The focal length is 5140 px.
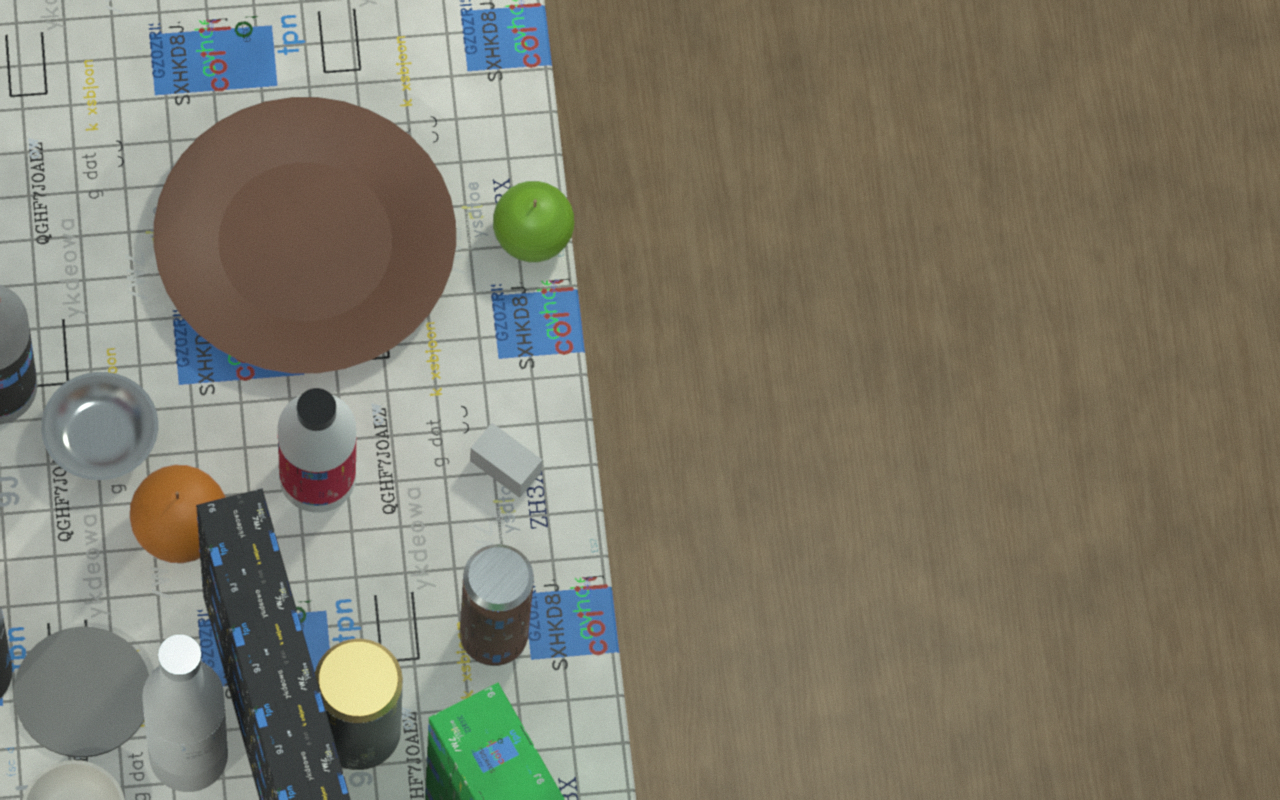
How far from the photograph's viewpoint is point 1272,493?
5.038m

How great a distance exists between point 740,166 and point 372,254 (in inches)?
44.08

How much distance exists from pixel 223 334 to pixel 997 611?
1.192 meters

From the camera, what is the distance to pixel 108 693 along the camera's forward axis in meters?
3.922

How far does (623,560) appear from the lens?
497.6 cm

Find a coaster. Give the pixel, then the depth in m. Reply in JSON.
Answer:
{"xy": [81, 692], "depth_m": 3.922}

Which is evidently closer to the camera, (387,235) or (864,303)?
(387,235)

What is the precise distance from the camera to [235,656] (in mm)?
3764

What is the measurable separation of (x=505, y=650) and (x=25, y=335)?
1.430 ft

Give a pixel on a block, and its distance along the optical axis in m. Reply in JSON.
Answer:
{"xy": [505, 460], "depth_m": 3.985}

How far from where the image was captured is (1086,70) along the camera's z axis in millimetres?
5201

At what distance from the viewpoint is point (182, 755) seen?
3817mm

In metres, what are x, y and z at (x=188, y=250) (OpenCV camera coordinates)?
(-0.356, -0.118, 4.056)

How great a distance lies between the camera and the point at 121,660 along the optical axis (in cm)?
393.3

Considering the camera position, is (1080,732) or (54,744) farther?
(1080,732)

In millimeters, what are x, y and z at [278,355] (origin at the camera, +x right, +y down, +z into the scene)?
(-283, -35, 4022)

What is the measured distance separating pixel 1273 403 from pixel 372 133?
1.304 metres

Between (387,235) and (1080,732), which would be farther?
(1080,732)

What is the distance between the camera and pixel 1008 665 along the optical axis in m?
4.956
